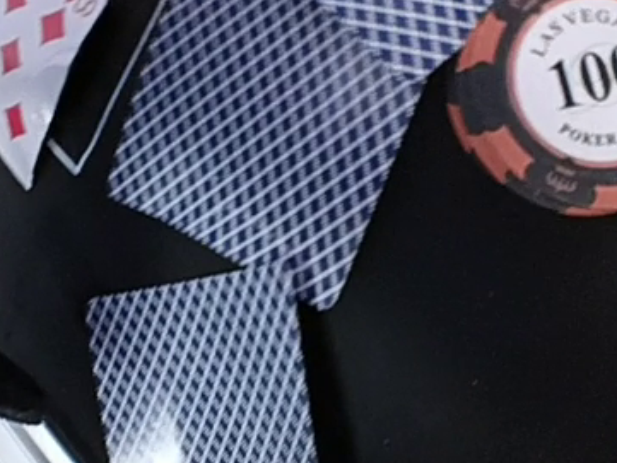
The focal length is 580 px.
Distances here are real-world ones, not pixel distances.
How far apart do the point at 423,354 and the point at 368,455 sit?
0.080 feet

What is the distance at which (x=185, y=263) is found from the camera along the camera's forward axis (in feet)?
0.427

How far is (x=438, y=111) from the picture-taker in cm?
10.1

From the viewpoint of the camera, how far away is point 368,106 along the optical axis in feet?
0.348

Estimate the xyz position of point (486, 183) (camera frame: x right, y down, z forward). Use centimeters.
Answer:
(3.1, -0.9, 9.8)

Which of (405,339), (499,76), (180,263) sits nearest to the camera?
(499,76)

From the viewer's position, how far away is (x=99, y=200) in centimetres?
14.4

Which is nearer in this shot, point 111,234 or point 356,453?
point 356,453

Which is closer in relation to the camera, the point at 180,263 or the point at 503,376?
the point at 503,376

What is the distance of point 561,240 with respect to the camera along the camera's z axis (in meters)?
0.092

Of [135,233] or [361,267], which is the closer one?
[361,267]

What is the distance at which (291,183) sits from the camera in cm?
11.5

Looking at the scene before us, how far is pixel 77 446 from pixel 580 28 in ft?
0.542

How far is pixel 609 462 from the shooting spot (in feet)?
0.287

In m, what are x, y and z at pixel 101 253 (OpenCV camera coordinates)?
(-0.053, 0.005, 0.144)

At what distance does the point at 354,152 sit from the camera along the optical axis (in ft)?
0.354

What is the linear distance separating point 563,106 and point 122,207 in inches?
4.06

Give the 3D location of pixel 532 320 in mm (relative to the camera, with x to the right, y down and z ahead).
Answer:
(39, 15, 94)

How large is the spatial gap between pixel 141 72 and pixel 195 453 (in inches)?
3.64

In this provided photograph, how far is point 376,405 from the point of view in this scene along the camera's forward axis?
109mm

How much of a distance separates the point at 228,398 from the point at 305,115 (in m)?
0.062

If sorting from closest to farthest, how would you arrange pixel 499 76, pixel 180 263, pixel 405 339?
pixel 499 76 < pixel 405 339 < pixel 180 263
